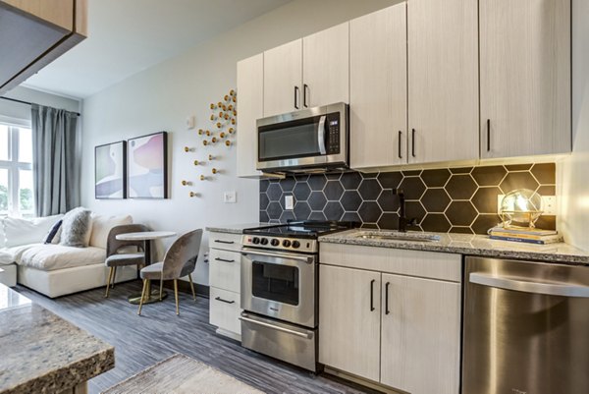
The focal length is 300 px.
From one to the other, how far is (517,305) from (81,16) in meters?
1.85

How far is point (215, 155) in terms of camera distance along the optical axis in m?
3.49

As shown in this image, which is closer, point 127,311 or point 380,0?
point 380,0

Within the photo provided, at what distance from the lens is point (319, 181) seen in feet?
8.94

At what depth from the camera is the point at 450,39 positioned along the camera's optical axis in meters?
1.83

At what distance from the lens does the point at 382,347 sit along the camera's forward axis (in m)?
1.78

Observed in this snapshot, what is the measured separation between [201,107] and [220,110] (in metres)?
0.36

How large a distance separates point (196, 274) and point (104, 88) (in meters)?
3.74

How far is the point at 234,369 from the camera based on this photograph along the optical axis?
2.08 m

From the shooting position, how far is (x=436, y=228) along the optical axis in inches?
86.6

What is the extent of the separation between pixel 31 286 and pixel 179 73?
10.9 feet

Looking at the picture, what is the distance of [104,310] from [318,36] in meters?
3.40

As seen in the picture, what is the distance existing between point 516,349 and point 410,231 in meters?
0.98

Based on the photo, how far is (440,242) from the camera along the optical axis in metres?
1.72

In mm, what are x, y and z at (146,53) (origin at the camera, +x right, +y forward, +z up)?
(-1941, 3939, 1883)

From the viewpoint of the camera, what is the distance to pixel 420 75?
1930mm

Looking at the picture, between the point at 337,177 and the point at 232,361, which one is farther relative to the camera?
the point at 337,177

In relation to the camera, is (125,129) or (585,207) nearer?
(585,207)

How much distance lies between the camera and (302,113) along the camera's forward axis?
2326 mm

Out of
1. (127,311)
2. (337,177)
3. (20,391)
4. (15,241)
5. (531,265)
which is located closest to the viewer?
(20,391)

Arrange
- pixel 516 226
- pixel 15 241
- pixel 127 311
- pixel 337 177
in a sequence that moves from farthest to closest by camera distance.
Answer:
pixel 15 241
pixel 127 311
pixel 337 177
pixel 516 226

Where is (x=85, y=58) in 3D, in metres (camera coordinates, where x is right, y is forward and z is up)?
(-2.80, 4.03, 1.86)

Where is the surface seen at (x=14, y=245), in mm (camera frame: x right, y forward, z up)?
(-4108, 4395, -705)
